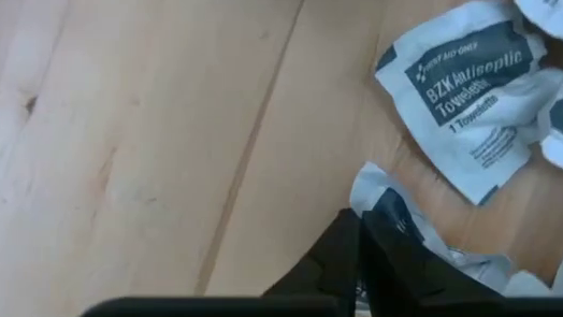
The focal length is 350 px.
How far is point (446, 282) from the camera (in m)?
0.062
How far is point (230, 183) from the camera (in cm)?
10.9
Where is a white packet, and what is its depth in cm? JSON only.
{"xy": [467, 86], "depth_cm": 9.9}
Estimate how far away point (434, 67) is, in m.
0.099
